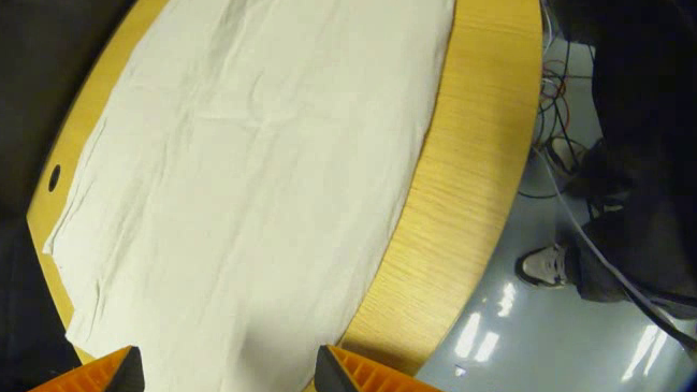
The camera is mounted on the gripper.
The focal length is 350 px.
How far away does the wooden table at x=476, y=139 sit from the point where this was shot? Measure in cm. Answer in JSON. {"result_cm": 16.3}
What distance separates the point at x=488, y=103 from the camera? Measure in cm. Answer in JSON. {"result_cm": 16.4}
Estimate the camera's range to the point at x=360, y=128. Measure in cm. Answer in JSON. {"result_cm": 18.9}
